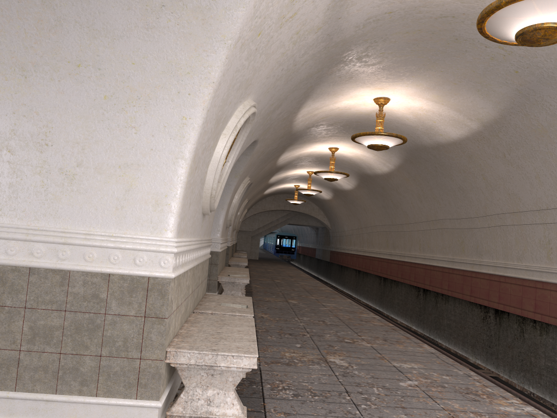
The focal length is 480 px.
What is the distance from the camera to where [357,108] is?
9470mm

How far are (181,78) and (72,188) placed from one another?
100cm

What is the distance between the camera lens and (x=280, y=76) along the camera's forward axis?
5213mm

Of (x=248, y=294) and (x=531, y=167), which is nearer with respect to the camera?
(x=531, y=167)

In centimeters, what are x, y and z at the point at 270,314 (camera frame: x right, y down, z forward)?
(-14, 181, 826)

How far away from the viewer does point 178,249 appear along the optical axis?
3.18 meters

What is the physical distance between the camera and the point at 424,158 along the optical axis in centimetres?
1125

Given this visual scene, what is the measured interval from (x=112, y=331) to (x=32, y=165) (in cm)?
118

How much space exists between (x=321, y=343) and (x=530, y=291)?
4598 millimetres

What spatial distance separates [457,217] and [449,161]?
1680 mm

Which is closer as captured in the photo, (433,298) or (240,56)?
(240,56)

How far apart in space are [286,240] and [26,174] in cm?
4263

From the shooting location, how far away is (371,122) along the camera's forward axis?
10.5 m

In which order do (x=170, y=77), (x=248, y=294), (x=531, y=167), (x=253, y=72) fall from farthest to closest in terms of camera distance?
(x=248, y=294) → (x=531, y=167) → (x=253, y=72) → (x=170, y=77)

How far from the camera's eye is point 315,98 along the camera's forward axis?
7907mm

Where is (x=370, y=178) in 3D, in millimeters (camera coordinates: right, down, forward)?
(2979, -999, 15680)

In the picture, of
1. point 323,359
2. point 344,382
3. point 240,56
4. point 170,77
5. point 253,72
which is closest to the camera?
point 170,77

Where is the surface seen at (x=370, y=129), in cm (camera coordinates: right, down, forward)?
(212, -182, 1111)

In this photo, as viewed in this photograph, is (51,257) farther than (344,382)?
No

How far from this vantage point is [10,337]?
304 cm

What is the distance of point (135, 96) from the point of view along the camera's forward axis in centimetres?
305

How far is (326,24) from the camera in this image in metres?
4.71

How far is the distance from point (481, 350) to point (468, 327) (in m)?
0.77
